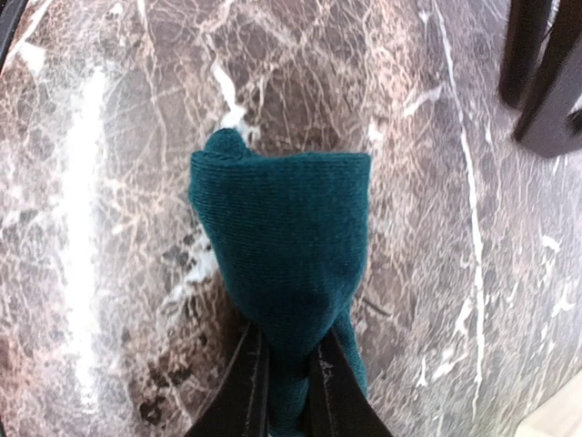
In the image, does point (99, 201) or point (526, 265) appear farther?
point (526, 265)

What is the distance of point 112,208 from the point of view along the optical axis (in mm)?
83

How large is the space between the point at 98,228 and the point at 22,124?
4.4 centimetres

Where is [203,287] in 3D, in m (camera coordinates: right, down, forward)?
(-0.024, 0.021, 0.092)

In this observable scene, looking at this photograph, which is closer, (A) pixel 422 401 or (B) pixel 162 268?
(B) pixel 162 268

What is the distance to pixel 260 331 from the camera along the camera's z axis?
0.072 m

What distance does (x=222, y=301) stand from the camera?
0.094 meters

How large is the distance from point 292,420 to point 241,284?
4.0 cm

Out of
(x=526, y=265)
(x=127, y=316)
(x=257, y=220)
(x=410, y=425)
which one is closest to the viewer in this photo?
(x=257, y=220)

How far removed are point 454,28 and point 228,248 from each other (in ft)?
0.559

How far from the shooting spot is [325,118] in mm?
105

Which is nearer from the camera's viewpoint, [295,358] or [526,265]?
[295,358]

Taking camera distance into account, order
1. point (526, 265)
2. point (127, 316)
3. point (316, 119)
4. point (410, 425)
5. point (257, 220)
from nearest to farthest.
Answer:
1. point (257, 220)
2. point (127, 316)
3. point (316, 119)
4. point (410, 425)
5. point (526, 265)

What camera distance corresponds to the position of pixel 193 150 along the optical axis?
0.091 metres

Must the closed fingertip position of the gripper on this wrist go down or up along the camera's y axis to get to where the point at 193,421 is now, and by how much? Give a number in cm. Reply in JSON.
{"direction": "down", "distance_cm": 4.0}

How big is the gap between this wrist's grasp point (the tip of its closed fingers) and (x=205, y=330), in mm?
28

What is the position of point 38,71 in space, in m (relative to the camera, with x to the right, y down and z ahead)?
(-0.079, -0.048, 0.072)

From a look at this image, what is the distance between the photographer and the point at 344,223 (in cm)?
6.6

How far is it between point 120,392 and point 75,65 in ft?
0.351

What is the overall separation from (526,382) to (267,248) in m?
0.256

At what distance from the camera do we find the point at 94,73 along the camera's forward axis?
79 millimetres

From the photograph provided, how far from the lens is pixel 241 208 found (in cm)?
6.4

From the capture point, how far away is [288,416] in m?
0.070

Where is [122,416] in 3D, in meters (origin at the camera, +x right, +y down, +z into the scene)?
(-0.054, 0.067, 0.082)

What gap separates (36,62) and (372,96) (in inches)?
4.85

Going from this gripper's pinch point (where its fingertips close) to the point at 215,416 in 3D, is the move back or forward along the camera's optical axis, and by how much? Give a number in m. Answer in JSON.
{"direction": "back", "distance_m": 0.037}

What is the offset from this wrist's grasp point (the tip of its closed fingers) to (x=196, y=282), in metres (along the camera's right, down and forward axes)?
(-0.027, -0.011, 0.011)
